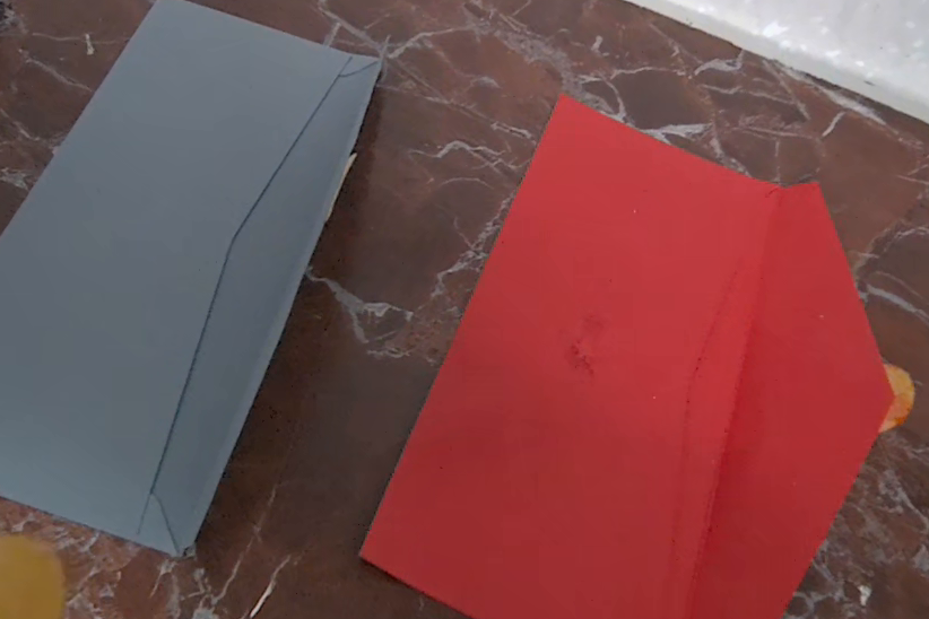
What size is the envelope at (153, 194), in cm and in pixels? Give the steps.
Actual size ≈ 21.6 cm
Edges: (24, 502), (228, 16)
Size in the image = √((228 − 24)² + (502 − 16)²) = 527 px
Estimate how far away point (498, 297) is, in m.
0.308
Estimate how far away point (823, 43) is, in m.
0.428
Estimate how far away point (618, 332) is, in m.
0.308
